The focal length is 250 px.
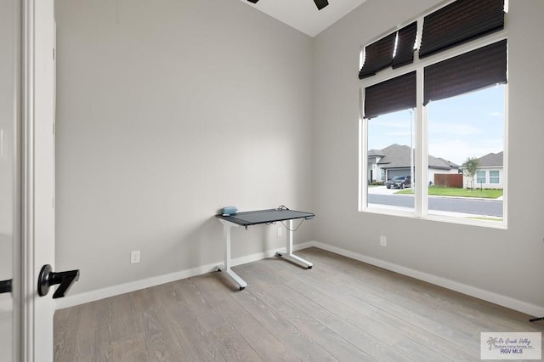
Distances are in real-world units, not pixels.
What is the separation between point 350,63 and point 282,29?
111cm

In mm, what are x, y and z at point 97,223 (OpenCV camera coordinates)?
(-1625, 392, 2307)

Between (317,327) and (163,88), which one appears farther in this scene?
(163,88)

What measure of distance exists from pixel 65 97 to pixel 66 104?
0.19 feet

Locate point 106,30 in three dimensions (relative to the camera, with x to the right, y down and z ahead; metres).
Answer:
(-1.55, -1.41, 2.32)

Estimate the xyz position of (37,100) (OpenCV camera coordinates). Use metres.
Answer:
(-0.52, -0.18, 0.55)

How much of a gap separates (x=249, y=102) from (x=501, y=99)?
2.61 meters

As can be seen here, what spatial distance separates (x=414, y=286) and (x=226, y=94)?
2.99 meters

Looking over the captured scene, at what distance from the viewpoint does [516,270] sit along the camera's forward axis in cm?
210

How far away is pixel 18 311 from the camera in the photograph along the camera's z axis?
471mm

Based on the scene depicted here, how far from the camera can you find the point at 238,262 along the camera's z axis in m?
3.20

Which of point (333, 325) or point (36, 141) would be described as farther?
point (333, 325)

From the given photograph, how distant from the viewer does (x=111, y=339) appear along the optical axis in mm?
1760

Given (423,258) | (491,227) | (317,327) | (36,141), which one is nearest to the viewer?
(36,141)

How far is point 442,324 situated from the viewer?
191 cm

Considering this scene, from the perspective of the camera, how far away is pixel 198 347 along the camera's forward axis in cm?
168

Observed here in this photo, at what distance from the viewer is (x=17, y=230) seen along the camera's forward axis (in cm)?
47

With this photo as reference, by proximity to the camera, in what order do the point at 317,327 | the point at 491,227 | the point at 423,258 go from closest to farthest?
the point at 317,327 < the point at 491,227 < the point at 423,258

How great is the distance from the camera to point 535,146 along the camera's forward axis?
6.59ft

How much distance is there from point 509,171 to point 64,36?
402cm

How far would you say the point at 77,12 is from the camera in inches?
86.3

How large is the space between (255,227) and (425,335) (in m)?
2.12
